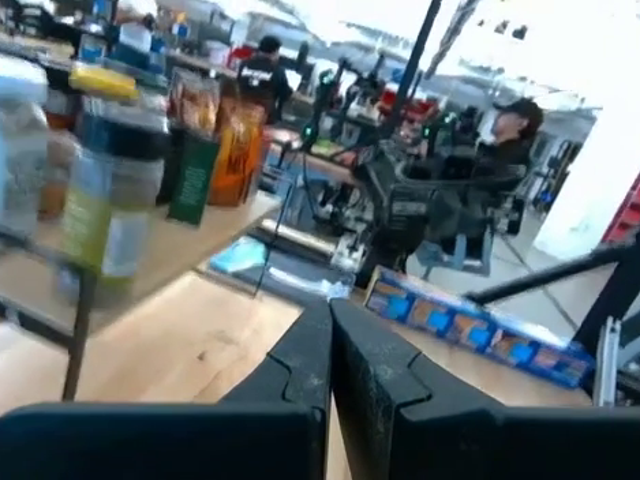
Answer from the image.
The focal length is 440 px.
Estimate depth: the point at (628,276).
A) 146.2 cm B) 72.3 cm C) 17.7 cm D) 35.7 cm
B) 72.3 cm
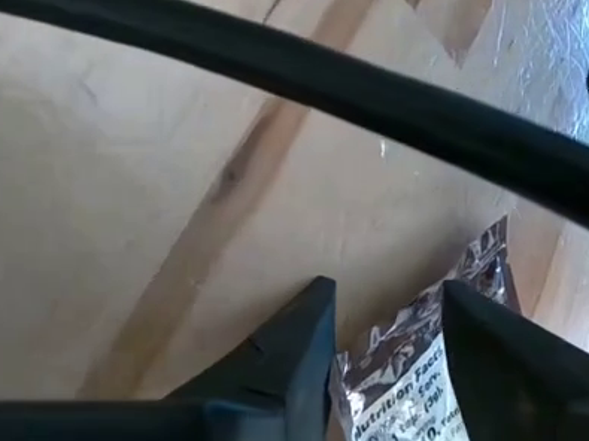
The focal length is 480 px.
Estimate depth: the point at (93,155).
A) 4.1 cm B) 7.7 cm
B) 7.7 cm
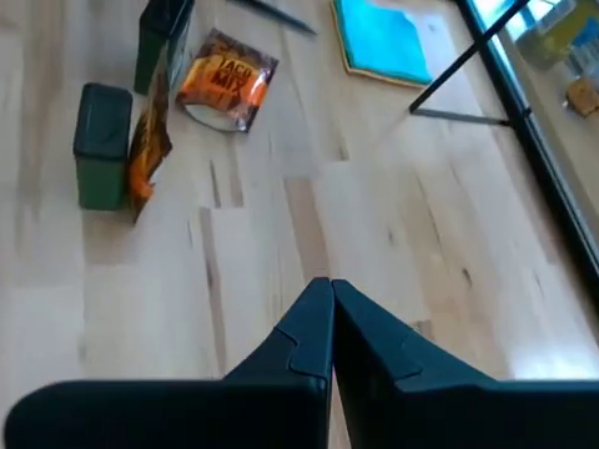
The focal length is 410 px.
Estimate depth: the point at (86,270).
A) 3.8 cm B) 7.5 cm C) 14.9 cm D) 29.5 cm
D) 29.5 cm
